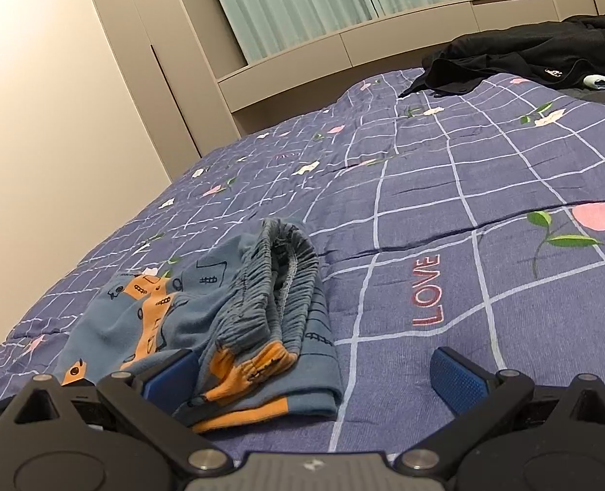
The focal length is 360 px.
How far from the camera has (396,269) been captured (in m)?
0.208

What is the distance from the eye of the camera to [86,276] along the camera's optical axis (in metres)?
0.534

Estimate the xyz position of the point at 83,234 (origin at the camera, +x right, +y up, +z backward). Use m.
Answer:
(-1.020, 0.066, -1.466)

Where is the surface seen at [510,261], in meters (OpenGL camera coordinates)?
(0.107, -0.007, -0.165)

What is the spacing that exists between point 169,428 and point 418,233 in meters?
0.205

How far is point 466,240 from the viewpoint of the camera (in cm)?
20.4

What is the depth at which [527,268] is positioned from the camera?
15.5 cm

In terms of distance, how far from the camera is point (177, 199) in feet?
2.551

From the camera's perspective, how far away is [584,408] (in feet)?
0.211

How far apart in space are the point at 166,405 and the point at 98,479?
0.189 feet

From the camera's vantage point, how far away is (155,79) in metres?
1.817

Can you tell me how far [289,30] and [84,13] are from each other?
4.272 ft

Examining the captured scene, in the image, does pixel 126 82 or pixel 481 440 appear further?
pixel 126 82

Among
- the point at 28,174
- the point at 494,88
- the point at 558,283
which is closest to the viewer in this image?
the point at 558,283

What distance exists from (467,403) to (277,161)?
2.126 ft

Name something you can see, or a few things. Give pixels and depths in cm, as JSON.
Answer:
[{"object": "black clothes", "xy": [540, 51], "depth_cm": 63.0}]

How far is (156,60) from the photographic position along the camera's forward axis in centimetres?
175.6

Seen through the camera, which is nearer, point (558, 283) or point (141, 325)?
point (558, 283)
